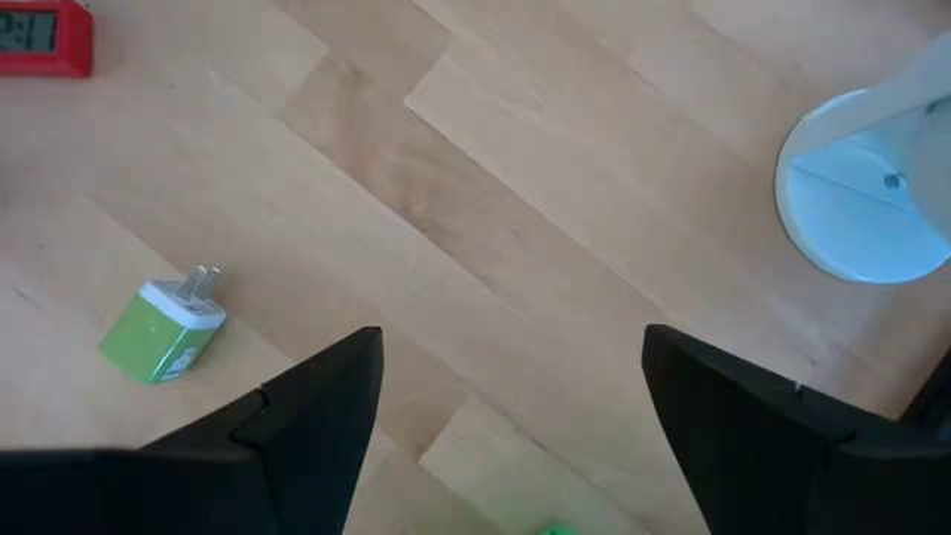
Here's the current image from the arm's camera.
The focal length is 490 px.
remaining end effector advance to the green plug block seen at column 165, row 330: 9.6cm
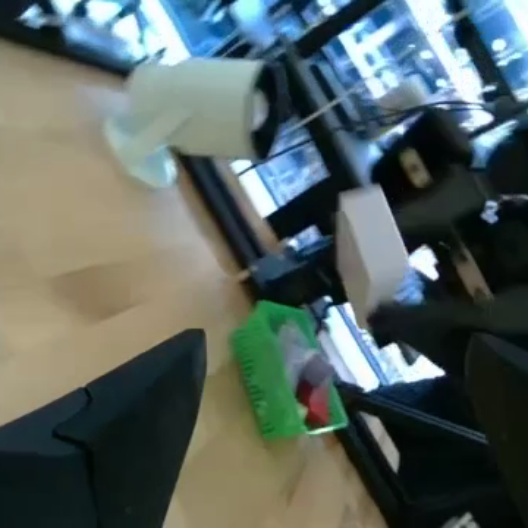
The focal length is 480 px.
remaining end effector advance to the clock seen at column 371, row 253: 6.5cm
